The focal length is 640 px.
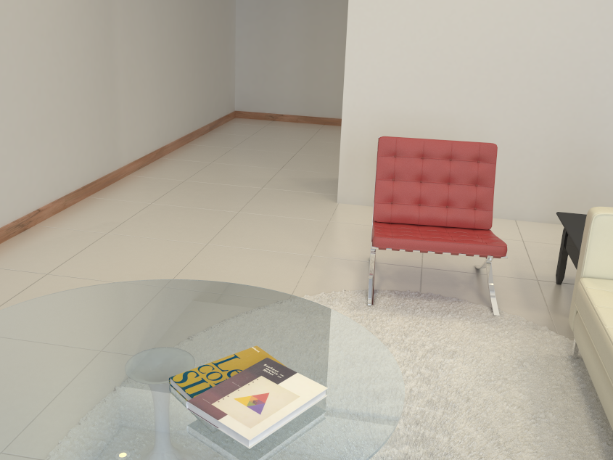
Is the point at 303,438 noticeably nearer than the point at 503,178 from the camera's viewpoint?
Yes

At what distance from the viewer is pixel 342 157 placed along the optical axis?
5.08 m

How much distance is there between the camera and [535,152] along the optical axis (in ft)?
15.7

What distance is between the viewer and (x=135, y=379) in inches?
80.0

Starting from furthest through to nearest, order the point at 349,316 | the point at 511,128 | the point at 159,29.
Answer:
the point at 159,29
the point at 511,128
the point at 349,316

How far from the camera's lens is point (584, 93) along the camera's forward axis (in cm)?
457

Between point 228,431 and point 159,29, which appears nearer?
point 228,431

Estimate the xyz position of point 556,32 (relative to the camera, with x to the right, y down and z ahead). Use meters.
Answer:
(1.79, -1.41, 4.47)

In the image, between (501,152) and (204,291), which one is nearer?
(204,291)

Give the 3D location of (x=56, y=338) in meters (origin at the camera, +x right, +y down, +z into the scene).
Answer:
(-0.85, 0.37, 2.25)

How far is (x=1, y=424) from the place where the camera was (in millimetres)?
1809

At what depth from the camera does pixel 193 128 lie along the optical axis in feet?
23.7

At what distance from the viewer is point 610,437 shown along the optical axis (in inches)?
97.2

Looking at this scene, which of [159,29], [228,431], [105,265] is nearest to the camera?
[228,431]

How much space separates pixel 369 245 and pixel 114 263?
163cm

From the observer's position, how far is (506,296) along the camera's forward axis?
144 inches

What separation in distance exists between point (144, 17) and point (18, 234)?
2.45 m

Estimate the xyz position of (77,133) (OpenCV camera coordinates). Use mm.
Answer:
(-1726, -726, 4859)

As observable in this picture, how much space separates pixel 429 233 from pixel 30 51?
9.24 feet

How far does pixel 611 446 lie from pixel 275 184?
3.74m

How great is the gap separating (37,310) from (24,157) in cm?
216

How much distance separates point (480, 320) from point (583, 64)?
7.53ft

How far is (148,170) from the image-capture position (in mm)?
5940
